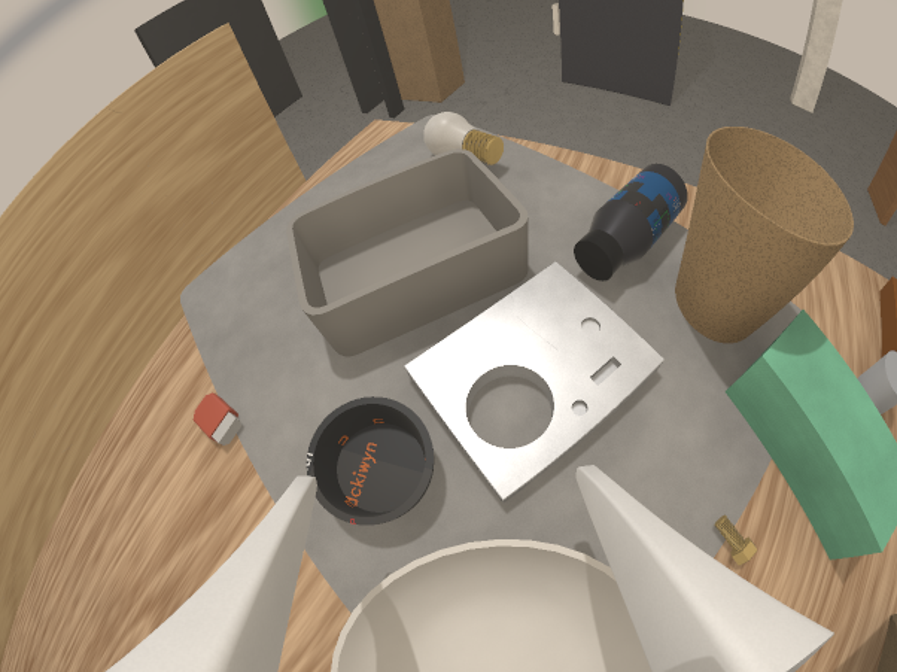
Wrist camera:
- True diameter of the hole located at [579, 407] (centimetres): 0.8
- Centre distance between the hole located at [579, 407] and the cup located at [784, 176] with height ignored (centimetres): 13.2
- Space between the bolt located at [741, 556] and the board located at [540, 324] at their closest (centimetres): 8.6
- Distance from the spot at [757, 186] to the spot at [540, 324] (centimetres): 16.8
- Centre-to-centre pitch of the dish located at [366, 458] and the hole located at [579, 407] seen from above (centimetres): 10.8
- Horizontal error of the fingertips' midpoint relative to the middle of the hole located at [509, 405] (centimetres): 5.3
